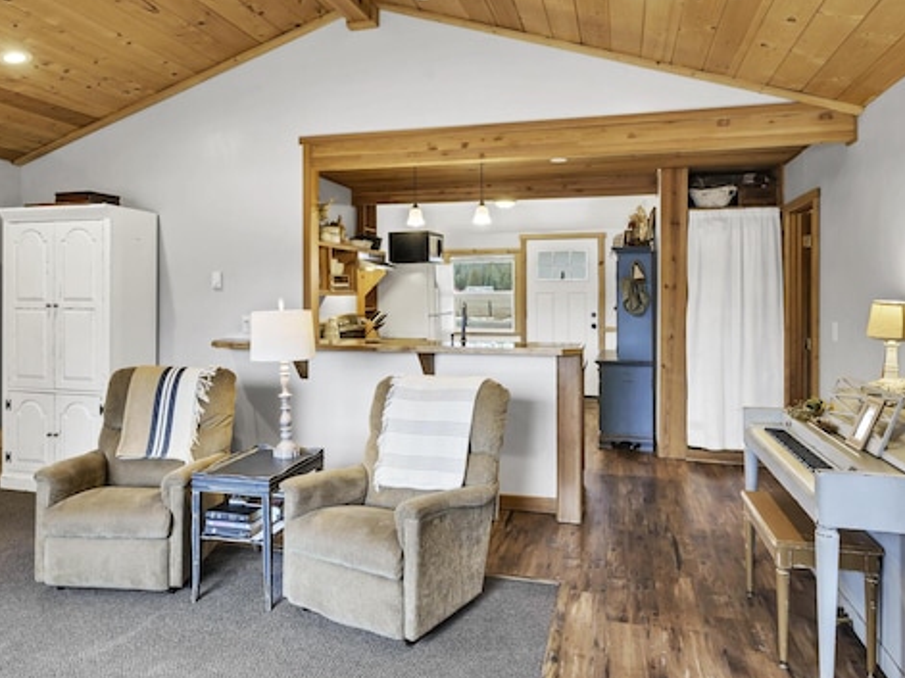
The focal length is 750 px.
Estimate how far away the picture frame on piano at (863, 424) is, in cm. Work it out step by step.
Opposite edges: (877, 396), (854, 449)
Actual span ≈ 19.2 cm
Span in pixels = sqrt((877 - 854)^2 + (449 - 396)^2) = 58 px
Depth = focal length * actual span / span in pixels = 750 * 19.2 / 58 = 248.3 cm
